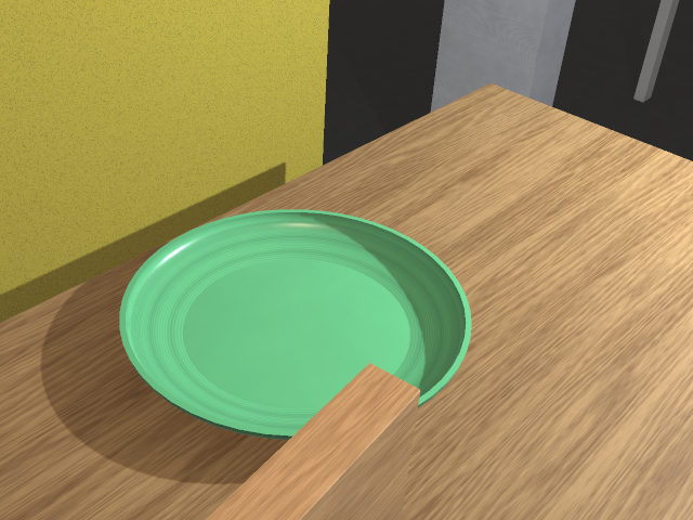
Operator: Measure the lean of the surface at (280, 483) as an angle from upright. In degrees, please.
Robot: 90 degrees
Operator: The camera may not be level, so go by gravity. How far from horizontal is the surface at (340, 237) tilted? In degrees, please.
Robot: 25 degrees
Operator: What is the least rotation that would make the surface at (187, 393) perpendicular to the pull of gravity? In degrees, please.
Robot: 22 degrees
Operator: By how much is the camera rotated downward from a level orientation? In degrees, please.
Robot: 36 degrees
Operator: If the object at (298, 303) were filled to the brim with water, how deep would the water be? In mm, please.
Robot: 18 mm
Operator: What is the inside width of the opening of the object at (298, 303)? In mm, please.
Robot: 211 mm
